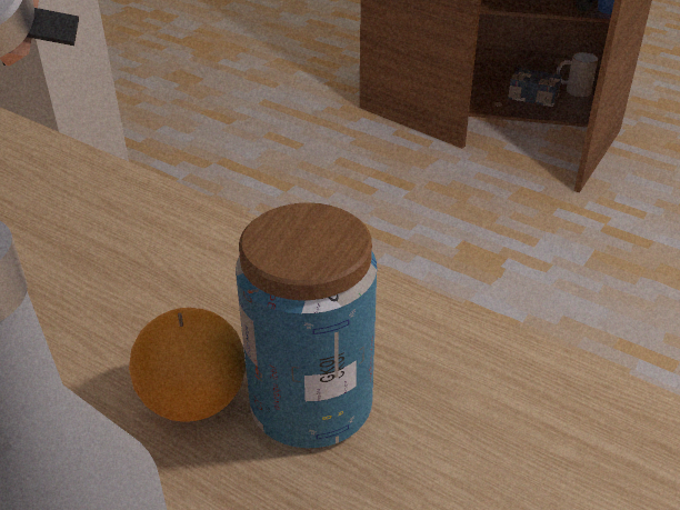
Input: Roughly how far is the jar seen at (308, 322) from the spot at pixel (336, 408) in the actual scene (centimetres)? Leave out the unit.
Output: 7.9
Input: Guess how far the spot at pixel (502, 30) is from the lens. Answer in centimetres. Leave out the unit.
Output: 224.9
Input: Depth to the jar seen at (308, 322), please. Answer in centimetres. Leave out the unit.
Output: 45.6
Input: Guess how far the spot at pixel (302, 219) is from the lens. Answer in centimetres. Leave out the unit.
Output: 48.7
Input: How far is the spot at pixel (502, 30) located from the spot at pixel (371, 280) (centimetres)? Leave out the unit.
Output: 193.7
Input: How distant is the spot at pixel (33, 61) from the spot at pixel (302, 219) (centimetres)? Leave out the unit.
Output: 113.9
